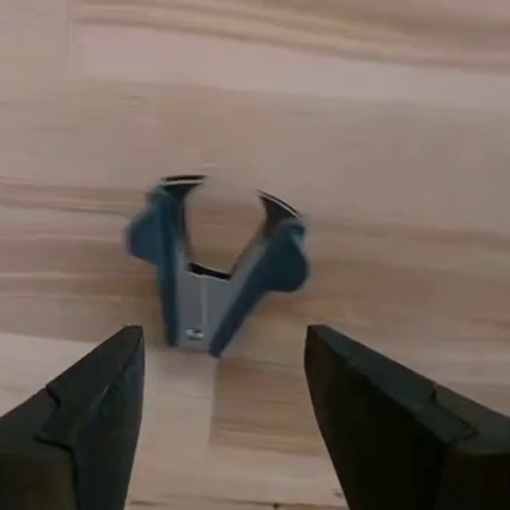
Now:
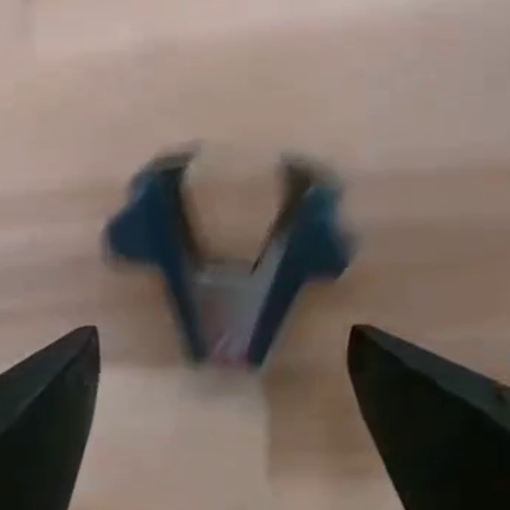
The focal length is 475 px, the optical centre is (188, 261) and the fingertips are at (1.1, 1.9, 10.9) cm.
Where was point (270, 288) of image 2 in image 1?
[239, 294]
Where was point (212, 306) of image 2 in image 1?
[191, 302]
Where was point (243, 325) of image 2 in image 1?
[212, 320]
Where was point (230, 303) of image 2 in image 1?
[204, 300]
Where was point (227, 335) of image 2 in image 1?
[197, 326]
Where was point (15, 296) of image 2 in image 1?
[19, 268]
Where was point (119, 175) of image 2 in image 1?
[133, 184]
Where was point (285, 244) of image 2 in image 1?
[256, 262]
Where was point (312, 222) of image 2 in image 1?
[281, 244]
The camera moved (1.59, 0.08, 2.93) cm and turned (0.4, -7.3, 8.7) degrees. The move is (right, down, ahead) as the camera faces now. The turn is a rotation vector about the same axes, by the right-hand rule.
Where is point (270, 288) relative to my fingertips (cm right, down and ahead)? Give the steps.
Same point in image 1: (239, 294)
Lens distortion: small
With the camera's turn undone = (239, 294) rotated by (-0.4, 7.3, -8.7) degrees = (306, 285)
Disparity in x = 306 − 270 = 36 px
Pixels from centre = 306 − 188 = 118 px
Depth = (focal length × move right − pixels from centre × move ahead) / disparity = (475 × 1.59 − 118 × 2.93) / 36 = (755.25 − 345.74) / 36 = 409.51 / 36 = 11.4 cm
Right of the camera = (x − centre x) × depth / focal length = (270 − 188) × 11.4 / 475 = 2.0 cm
Down from the camera = (y − centre y) × depth / focal length = (288 − 261) × 11.4 / 475 = 0.6 cm
Offset = (right, down, depth) − fingertips = (2.0, 0.6, 11.4) − (1.1, 1.9, 10.9) = (0.9, -1.3, 0.5) cm
Would the fingertips close on that exact spot? maybe
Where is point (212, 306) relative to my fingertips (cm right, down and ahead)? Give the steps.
Same point in image 1: (191, 302)
Lens distortion: small
With the camera's turn undone = (191, 302) rotated by (-0.4, 7.3, -8.7) degrees = (258, 300)
Disparity in x = 258 − 212 = 46 px
Pixels from centre = 258 − 188 = 70 px
Depth = (focal length × move right − pixels from centre × move ahead) / disparity = (475 × 1.59 − 70 × 2.93) / 46 = (755.25 − 205.1) / 46 = 550.15 / 46 = 12.0 cm
Right of the camera = (x − centre x) × depth / focal length = (212 − 188) × 12.0 / 475 = 0.6 cm
Down from the camera = (y − centre y) × depth / focal length = (306 − 261) × 12.0 / 475 = 1.1 cm
Offset = (right, down, depth) − fingertips = (0.6, 1.1, 12.0) − (1.1, 1.9, 10.9) = (-0.5, -0.8, 1.1) cm
Would the fingertips close on that exact spot? maybe
